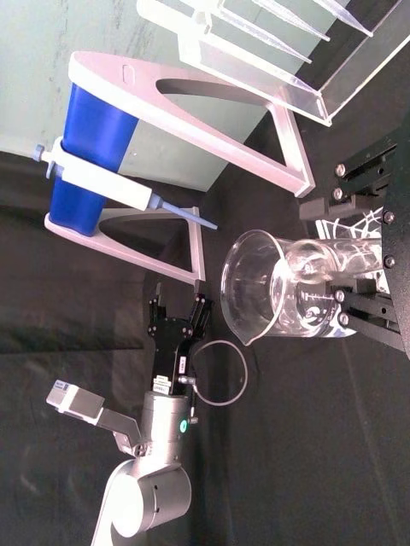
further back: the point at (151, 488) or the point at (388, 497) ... The point at (151, 488)
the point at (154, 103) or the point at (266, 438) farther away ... The point at (266, 438)
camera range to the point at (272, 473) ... 407 millimetres
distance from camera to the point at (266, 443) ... 419 millimetres
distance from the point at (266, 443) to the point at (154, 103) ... 411 millimetres
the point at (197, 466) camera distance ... 559 millimetres
